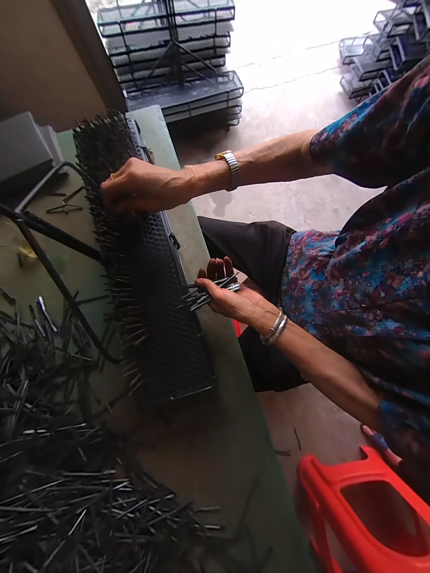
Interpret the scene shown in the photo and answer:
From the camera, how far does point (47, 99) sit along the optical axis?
1.049m

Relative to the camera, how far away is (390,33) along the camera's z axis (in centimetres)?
94.0

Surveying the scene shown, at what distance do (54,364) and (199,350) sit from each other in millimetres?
331

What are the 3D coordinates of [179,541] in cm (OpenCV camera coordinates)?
(-6.5, 46.8, 34.9)

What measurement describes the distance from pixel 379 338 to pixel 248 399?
28.2 cm

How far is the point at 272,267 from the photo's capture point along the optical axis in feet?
1.733

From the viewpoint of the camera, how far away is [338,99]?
4.152 feet

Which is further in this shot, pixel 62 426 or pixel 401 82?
pixel 62 426

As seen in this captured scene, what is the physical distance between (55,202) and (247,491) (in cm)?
79.1

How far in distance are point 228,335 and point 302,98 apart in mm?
1740

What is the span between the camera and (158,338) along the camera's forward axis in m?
0.353

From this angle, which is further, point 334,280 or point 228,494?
point 228,494

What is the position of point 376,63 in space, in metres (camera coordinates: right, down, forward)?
(0.878, -1.215, 1.039)

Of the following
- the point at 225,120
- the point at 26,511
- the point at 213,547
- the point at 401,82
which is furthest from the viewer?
the point at 225,120

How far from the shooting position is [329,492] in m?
0.740

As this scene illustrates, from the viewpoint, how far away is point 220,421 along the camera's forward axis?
15.66 inches

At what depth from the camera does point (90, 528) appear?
0.331 m

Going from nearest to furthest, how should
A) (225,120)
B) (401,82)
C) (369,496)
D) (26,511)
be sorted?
(401,82) < (26,511) < (369,496) < (225,120)

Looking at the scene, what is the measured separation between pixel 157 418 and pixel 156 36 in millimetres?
1553

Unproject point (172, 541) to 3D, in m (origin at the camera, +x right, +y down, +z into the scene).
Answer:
(-0.077, 0.465, 0.348)

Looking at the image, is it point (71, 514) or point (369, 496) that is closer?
point (71, 514)

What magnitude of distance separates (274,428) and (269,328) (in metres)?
0.932

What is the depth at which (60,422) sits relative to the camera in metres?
0.376
